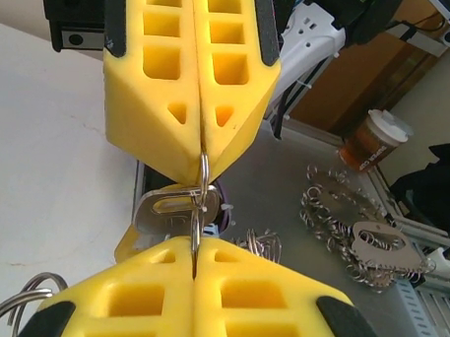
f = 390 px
> If the photo were cut vertically halfway between the paper cup and the silver key at (164, 208), would the silver key at (164, 208) be on the right or left piece?
Left
> If a tracker's offset is estimated x minus true x (rightward positive), and it put the estimate on the paper cup when the truth was the silver key at (164, 208), is the offset positive or negative?
Positive
> If the true camera distance of the silver key at (164, 208) were mistakenly recorded as the distance of the paper cup, would the recorded value for the paper cup be too low or too high?
Too low
> Suppose both were swapped for identical balls at the same spots. Which ball would appear tinier, the paper cup or the silver key at (164, 208)?
The paper cup
